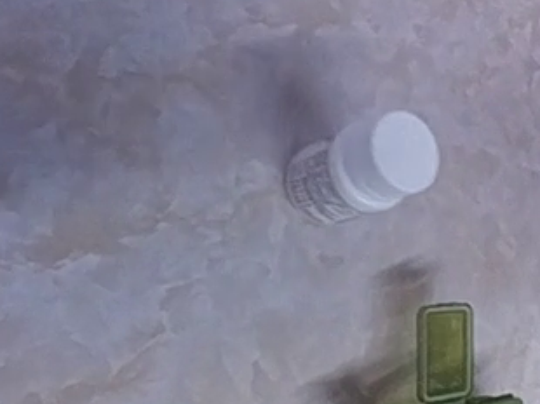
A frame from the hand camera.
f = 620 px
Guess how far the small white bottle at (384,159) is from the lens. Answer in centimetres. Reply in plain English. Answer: Looking through the camera, the small white bottle at (384,159) is about 19.5 cm away.
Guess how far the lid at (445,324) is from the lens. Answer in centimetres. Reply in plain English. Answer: Looking through the camera, the lid at (445,324) is about 23.5 cm away.
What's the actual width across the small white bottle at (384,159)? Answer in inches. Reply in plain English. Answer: For the small white bottle at (384,159), the width is 1.2 in.
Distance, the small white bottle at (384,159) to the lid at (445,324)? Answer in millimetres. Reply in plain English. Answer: distance from the small white bottle at (384,159) to the lid at (445,324) is roughly 86 mm
